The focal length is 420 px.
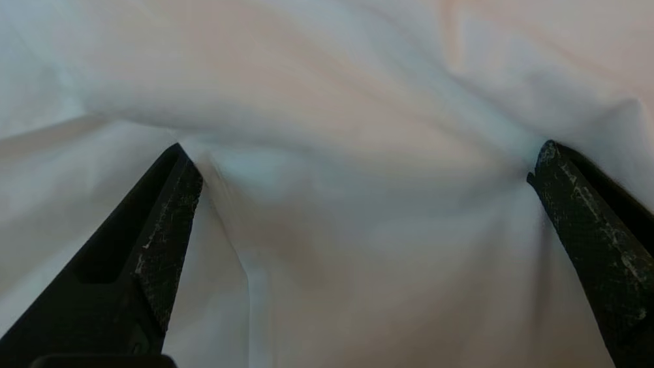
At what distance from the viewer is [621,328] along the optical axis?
0.278ft

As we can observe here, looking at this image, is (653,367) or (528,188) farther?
(528,188)

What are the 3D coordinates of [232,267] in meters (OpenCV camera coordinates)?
(-0.028, 0.025, 0.127)

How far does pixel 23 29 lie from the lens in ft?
0.390

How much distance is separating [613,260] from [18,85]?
15.6cm

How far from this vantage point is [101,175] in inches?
4.76

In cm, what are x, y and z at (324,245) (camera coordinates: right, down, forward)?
(-0.1, 1.8, 12.4)

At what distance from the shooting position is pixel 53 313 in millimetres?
71

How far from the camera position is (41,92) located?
12.0cm

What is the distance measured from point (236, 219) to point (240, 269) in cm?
1.5

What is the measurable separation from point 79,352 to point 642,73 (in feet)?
0.503

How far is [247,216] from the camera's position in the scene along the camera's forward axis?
127 millimetres

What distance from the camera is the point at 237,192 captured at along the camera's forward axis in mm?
127

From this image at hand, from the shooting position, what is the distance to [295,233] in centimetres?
12.6

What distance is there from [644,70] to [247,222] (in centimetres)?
12.7

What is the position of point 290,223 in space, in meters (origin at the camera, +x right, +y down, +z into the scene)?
(-0.011, 0.012, 0.126)

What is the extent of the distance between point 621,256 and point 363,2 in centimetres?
9.4

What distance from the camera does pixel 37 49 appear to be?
0.119 m
